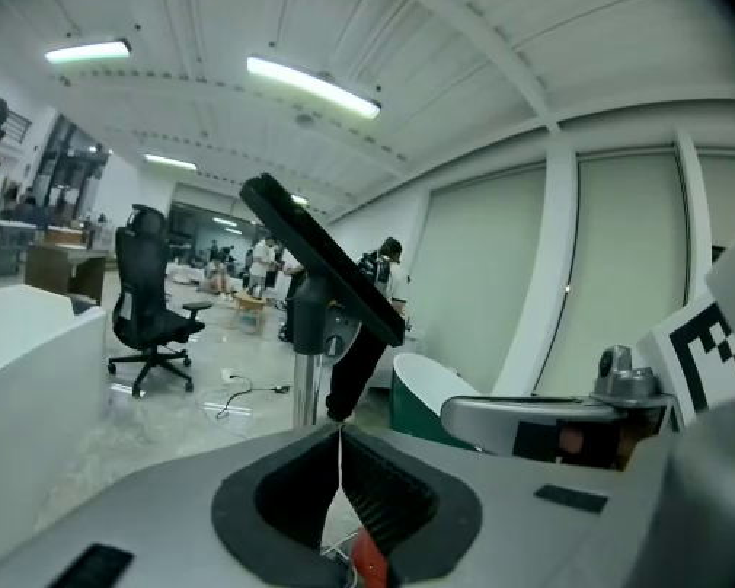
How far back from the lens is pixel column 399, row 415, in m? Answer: 1.12 m.
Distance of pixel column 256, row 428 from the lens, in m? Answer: 1.09 m.
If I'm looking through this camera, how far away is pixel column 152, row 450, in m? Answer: 0.59 m.
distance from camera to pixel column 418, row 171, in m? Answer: 2.72 m.
